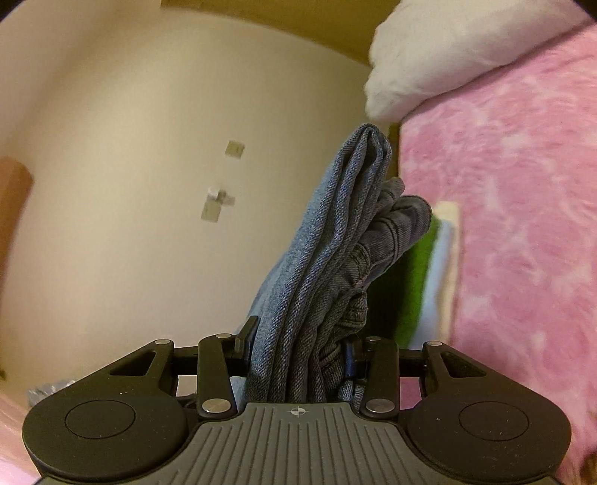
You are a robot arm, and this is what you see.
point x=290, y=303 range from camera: 4 in
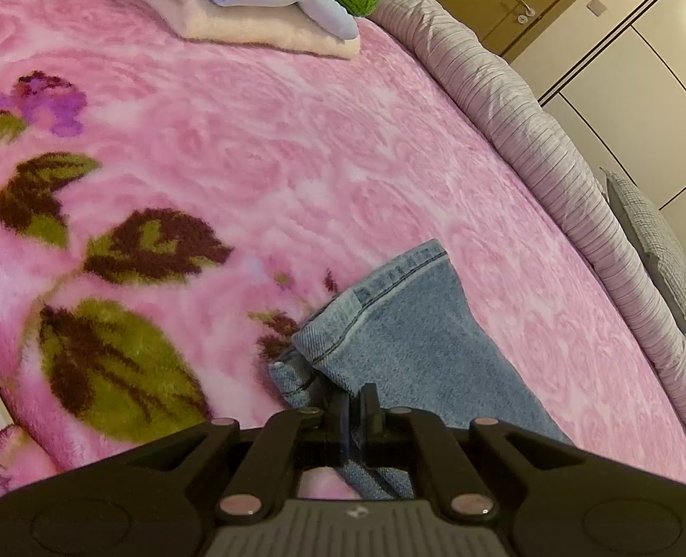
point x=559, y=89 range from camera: 61 in
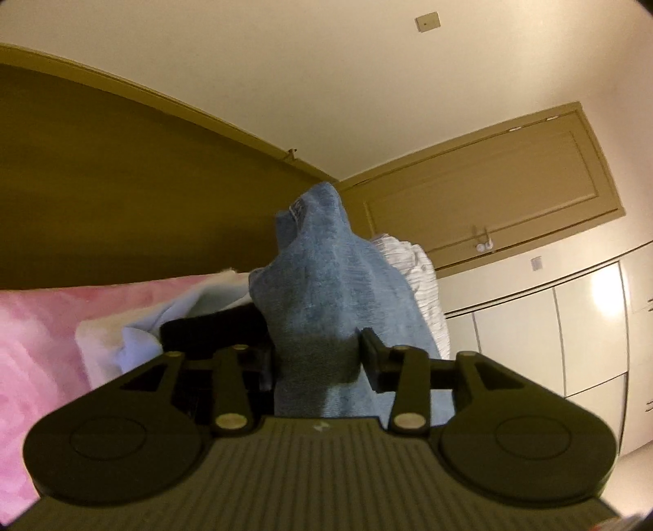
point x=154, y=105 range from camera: 37 in
